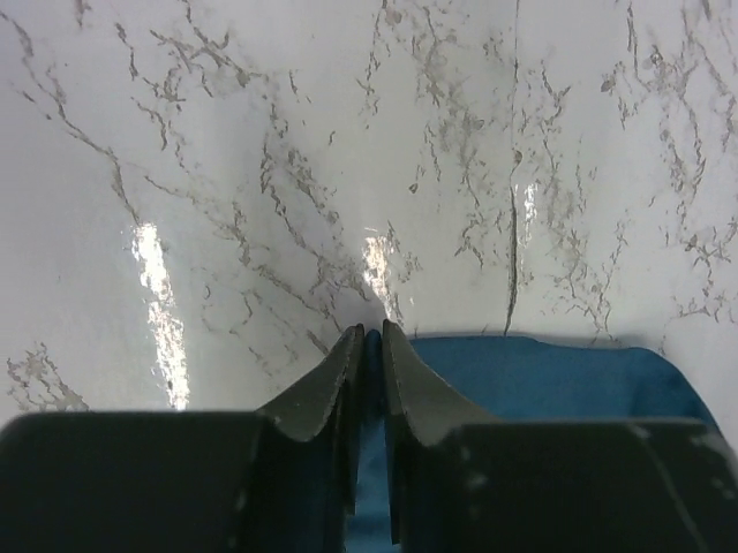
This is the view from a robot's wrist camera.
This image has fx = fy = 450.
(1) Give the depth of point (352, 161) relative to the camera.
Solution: about 0.135m
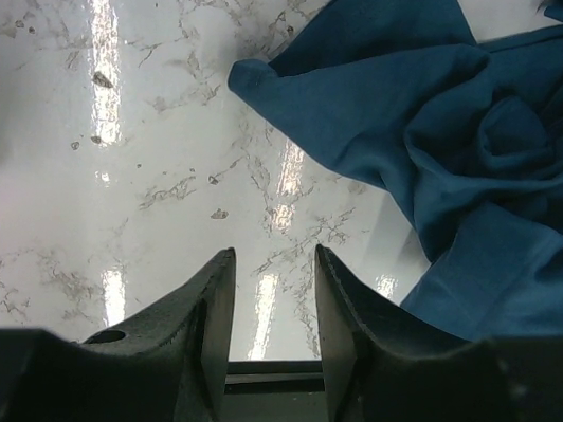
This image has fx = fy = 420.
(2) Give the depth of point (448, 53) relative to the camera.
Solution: about 0.227m
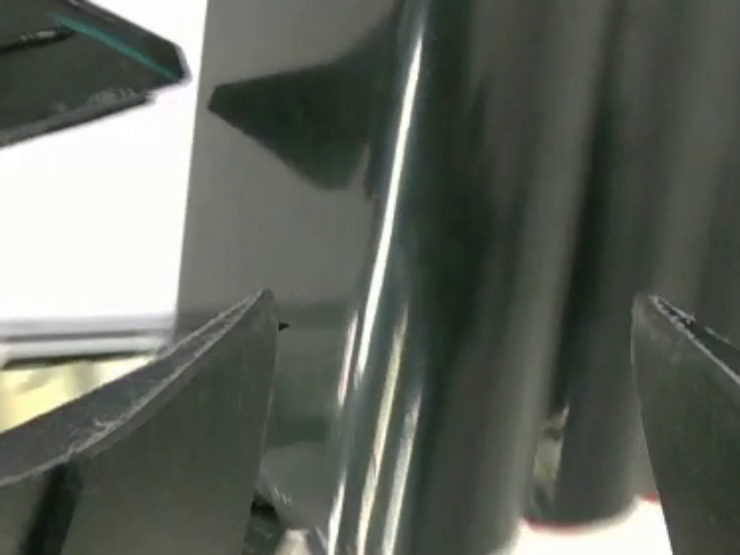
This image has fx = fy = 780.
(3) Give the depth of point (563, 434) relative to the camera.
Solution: about 0.228m
